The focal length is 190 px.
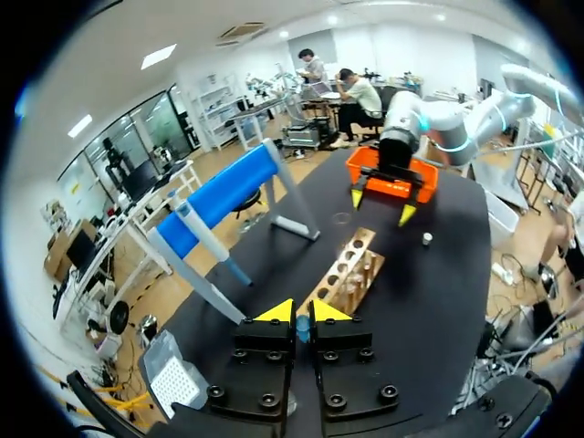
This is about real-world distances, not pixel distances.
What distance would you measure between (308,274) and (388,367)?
27.6 cm

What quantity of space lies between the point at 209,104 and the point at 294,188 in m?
4.660

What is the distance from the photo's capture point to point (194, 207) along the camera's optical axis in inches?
11.28

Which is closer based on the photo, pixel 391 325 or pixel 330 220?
pixel 391 325

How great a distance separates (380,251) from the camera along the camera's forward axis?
44.4 centimetres

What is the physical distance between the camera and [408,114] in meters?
0.337

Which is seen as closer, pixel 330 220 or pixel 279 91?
pixel 330 220

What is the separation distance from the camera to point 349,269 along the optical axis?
33.8 cm

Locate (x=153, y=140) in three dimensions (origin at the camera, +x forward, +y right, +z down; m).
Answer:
(3.748, -4.058, -2.409)

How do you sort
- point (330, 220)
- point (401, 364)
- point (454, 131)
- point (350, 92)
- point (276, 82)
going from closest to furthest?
point (401, 364) < point (454, 131) < point (330, 220) < point (350, 92) < point (276, 82)

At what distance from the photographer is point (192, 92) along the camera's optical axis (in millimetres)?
3027

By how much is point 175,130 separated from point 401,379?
245.91 inches

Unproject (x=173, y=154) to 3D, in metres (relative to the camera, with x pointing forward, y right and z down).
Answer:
(4.404, -3.687, -2.137)

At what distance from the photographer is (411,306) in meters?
0.332

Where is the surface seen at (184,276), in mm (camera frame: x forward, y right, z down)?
(276, -196, 81)

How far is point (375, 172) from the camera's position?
36.5cm

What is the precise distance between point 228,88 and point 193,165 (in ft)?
7.084

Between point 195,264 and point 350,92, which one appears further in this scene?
point 350,92

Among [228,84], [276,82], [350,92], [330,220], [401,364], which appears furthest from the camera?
[228,84]

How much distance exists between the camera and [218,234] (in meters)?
1.847

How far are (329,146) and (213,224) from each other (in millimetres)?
2540

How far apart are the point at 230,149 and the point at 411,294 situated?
13.972 ft

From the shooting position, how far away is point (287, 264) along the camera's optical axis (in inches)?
18.93
